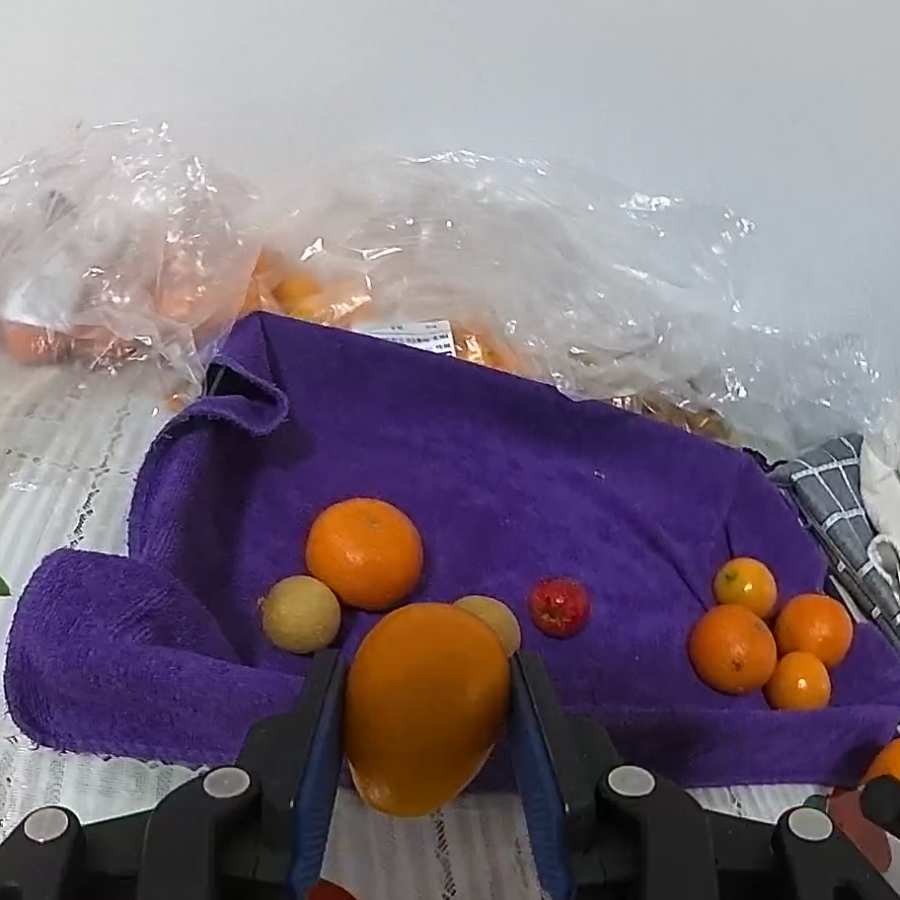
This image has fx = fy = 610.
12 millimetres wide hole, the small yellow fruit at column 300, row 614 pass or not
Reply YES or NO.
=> NO
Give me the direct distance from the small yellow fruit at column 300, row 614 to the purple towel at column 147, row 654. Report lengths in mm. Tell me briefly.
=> The distance is about 55 millimetres.
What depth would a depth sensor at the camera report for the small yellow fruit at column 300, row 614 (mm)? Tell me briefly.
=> Depth: 178 millimetres.
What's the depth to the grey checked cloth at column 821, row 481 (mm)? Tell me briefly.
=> It's roughly 383 millimetres from the lens.
